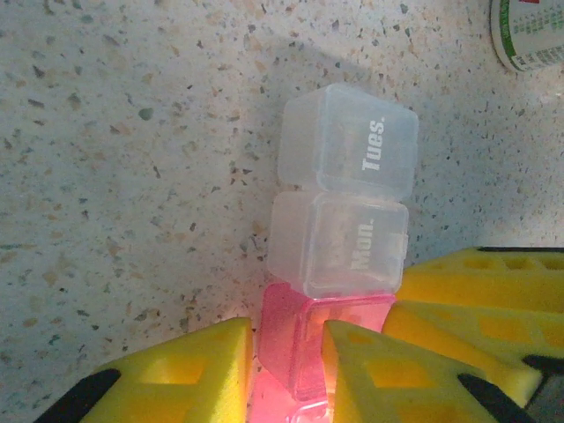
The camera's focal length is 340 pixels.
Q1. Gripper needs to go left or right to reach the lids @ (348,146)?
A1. right

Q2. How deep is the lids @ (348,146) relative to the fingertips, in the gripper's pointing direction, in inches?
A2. 0.9

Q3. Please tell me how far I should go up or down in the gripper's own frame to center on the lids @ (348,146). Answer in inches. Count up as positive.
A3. 1.8

